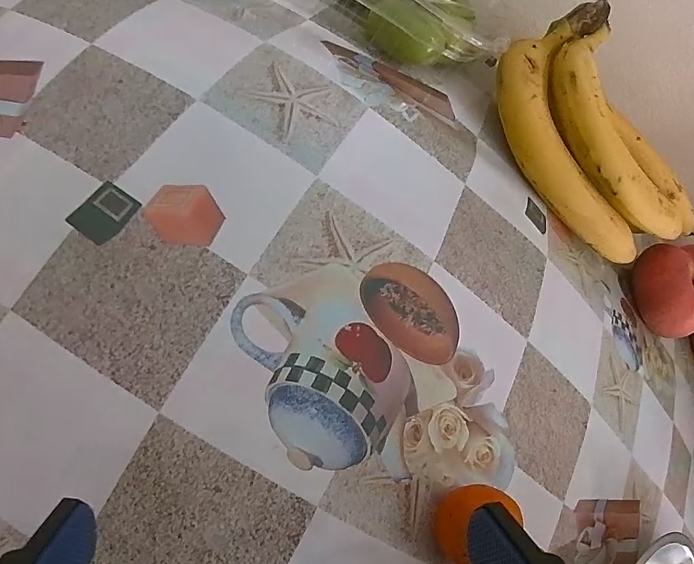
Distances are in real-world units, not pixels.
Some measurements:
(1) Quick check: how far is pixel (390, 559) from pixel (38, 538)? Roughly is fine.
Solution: 0.13 metres
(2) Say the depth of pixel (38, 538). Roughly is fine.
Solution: 0.06 metres
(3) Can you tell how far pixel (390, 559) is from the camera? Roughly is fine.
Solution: 0.15 metres
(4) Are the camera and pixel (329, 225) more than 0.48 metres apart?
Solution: No
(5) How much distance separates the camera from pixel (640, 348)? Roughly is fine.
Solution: 0.29 metres
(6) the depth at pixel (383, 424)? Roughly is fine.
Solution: 0.17 metres
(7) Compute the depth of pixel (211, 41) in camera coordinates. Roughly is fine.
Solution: 0.20 metres
